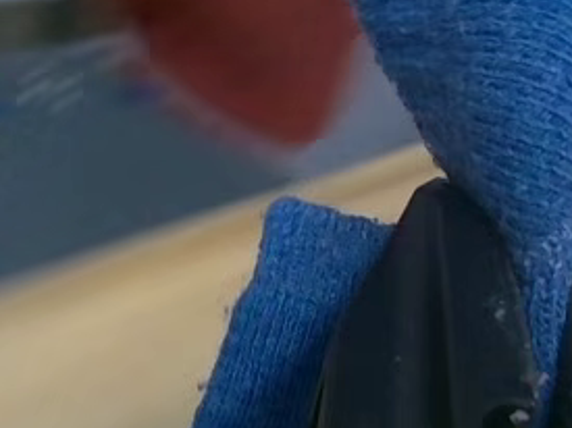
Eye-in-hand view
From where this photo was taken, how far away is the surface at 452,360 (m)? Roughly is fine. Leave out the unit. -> 0.06
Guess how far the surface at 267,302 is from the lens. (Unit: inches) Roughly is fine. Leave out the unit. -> 3
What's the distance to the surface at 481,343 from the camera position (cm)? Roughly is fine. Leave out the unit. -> 6
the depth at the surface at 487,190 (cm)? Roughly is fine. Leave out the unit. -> 7
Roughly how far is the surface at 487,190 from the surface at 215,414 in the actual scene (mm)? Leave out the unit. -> 37
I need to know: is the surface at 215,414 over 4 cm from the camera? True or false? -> True.
